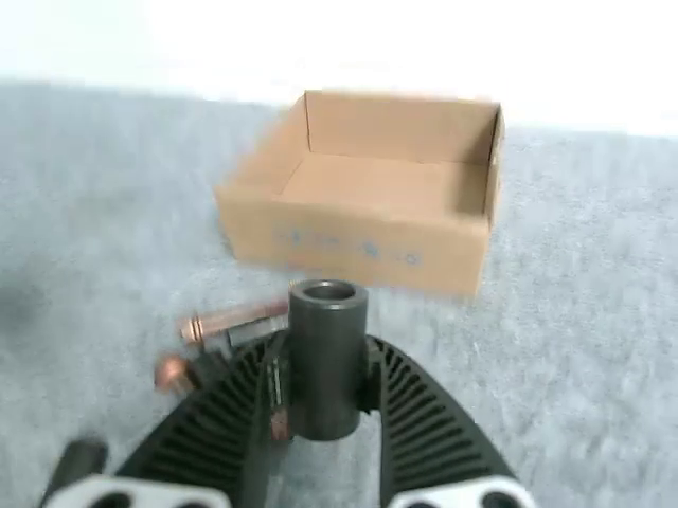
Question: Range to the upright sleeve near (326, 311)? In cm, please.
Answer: 10.1

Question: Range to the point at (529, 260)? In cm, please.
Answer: 29.2

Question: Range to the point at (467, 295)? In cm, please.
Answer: 26.7

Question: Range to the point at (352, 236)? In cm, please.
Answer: 25.5

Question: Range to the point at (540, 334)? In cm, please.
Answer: 24.9

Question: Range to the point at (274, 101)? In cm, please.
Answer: 48.3

